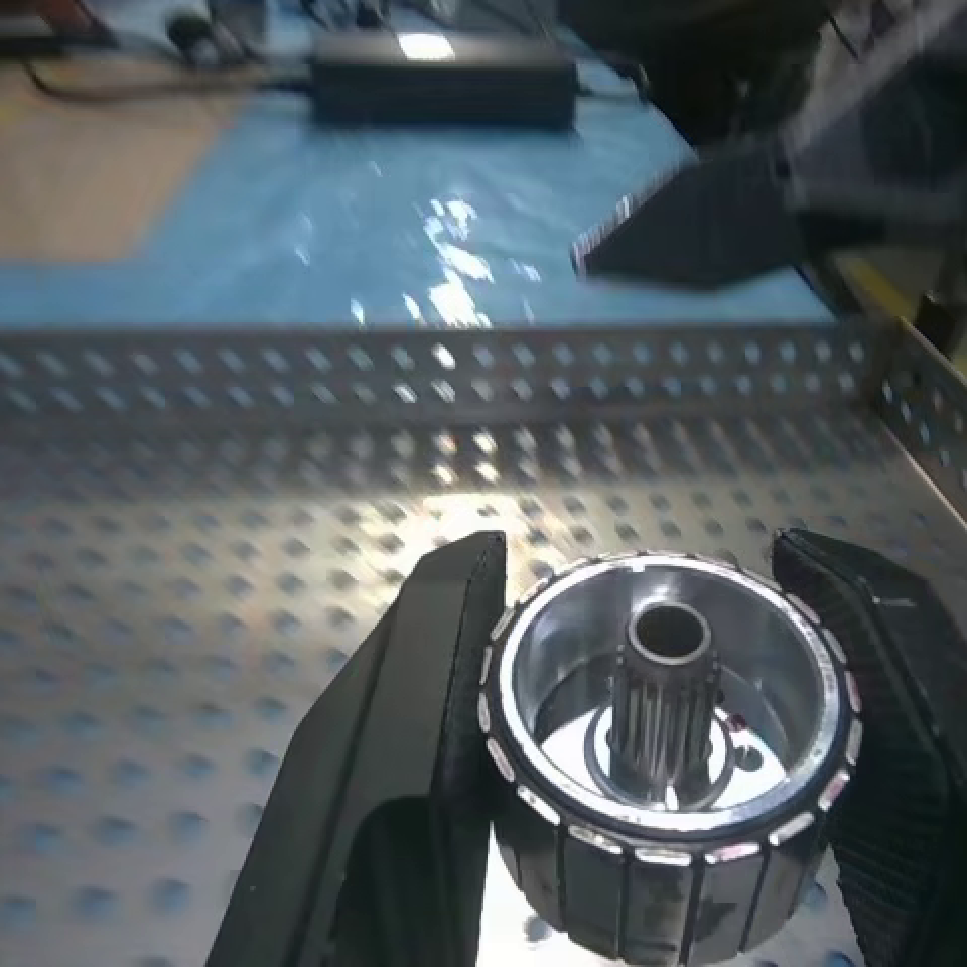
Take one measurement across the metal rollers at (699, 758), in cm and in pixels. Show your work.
True size: about 3.3 cm
Endpoints: (492, 758), (855, 758)
Size in the image = 855 - 492 = 363 px
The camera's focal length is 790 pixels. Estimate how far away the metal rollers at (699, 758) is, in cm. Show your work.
Depth = focal length * true size / size in the image = 790 * 3.3 / 363 = 7.2 cm
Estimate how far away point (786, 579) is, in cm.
9.6
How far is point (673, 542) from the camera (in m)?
0.238
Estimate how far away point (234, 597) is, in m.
0.210
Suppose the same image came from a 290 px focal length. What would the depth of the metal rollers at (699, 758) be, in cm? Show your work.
Depth = focal length * true size / size in the image = 290 * 3.3 / 363 = 2.6 cm
